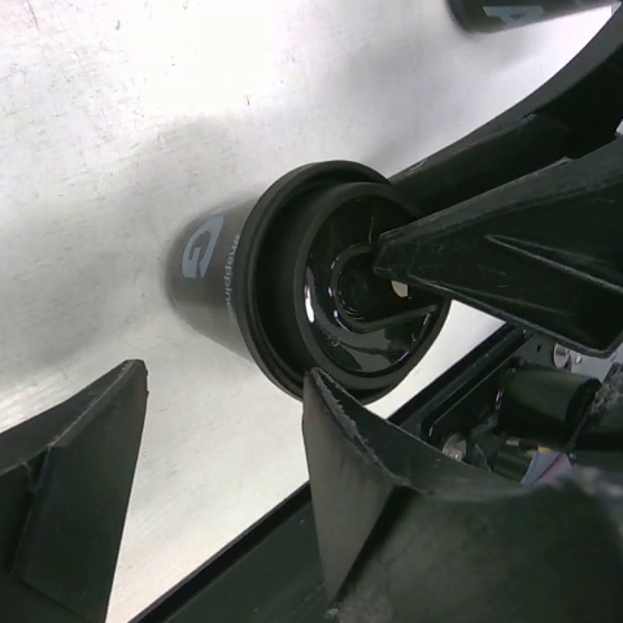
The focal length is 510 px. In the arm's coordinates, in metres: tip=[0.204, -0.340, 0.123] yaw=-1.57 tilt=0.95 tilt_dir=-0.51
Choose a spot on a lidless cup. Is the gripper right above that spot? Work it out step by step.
Lidless cup: pixel (270, 275)
Going straight down, the gripper lands at: (104, 335)
Error right in the image ≈ 0.022 m
Error up in the image ≈ 0.029 m
Image right, in the arm's axes = (cos(yaw), sin(yaw)) = (cos(-1.57), sin(-1.57)) = (0.001, -1.000)
Image up, in the arm's axes = (-sin(yaw), cos(yaw)) = (1.000, 0.001)
Move = error right × image right + error up × image up = 0.022 × (0.001, -1.000) + 0.029 × (1.000, 0.001) = (0.029, -0.022) m
Goal = tip + move = (0.204, -0.340) + (0.029, -0.022) = (0.233, -0.362) m
Distance to move = √(0.029² + (-0.022)²) = 0.036 m
Lined up (within 0.02 m)? 0.036 ≥ 0.02, so no
